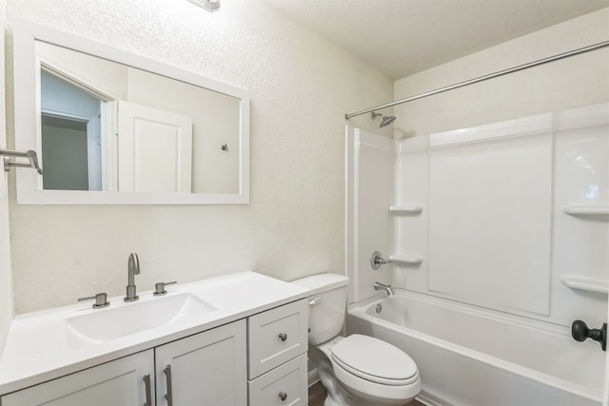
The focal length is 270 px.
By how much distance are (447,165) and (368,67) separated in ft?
3.57

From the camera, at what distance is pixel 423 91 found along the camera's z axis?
8.16 ft

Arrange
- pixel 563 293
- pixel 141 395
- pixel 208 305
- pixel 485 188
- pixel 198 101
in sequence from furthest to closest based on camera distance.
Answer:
pixel 485 188 → pixel 563 293 → pixel 198 101 → pixel 208 305 → pixel 141 395

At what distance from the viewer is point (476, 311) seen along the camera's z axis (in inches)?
81.7

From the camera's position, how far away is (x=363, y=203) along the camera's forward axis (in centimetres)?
224

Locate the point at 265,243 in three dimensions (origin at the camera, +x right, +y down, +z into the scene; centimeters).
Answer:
(-24, 25, 162)

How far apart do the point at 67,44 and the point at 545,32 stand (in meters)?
2.79

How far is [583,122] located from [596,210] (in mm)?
559

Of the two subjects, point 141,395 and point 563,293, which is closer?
point 141,395

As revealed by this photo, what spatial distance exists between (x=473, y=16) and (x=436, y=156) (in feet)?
3.29

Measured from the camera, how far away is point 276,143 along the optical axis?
167 cm

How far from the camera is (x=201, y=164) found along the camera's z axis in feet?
4.47

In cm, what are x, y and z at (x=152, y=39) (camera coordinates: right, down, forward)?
(-67, -73, 120)

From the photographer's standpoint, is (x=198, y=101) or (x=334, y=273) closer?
(x=198, y=101)

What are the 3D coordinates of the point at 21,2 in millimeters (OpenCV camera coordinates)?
(-974, -691, 926)

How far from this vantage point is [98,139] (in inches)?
41.6

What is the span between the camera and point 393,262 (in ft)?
8.36

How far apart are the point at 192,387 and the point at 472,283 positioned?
211cm

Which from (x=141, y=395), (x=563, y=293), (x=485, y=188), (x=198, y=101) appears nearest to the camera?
(x=141, y=395)

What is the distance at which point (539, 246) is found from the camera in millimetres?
1841

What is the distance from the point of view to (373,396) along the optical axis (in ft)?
4.24

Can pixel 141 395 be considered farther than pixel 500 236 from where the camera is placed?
No

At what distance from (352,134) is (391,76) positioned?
2.99 ft
